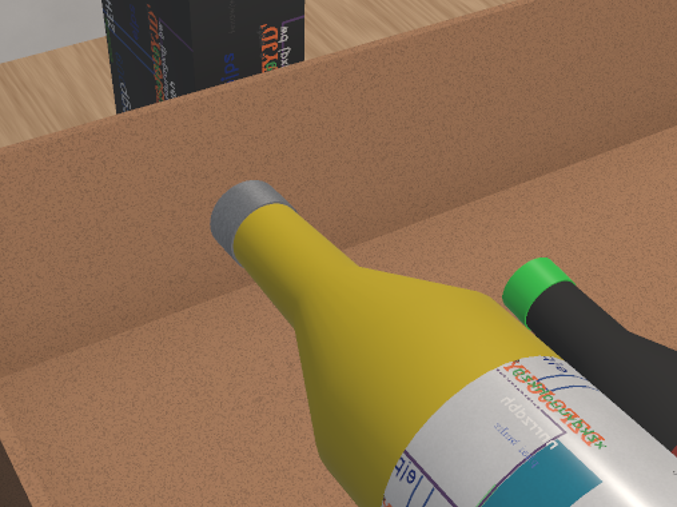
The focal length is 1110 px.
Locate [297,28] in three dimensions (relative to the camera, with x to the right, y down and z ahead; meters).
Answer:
(-0.019, -0.102, 0.511)

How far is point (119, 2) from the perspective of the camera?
53.7cm

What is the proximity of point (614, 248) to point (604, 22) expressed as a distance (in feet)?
0.384

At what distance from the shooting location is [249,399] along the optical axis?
497mm

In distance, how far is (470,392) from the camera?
30.2cm

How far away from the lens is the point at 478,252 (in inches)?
22.61

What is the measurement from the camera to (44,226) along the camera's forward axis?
0.464m

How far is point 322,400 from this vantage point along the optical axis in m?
0.332

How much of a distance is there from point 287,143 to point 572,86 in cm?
17.3

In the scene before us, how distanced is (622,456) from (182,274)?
28.5cm

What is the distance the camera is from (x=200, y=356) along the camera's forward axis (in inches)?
20.29

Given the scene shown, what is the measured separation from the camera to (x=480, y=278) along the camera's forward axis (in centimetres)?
56.0

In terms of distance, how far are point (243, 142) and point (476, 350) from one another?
0.210m

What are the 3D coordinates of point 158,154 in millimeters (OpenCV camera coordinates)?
(-75, -42, 472)

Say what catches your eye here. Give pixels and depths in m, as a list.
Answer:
- bottle (501, 452): 0.287 m
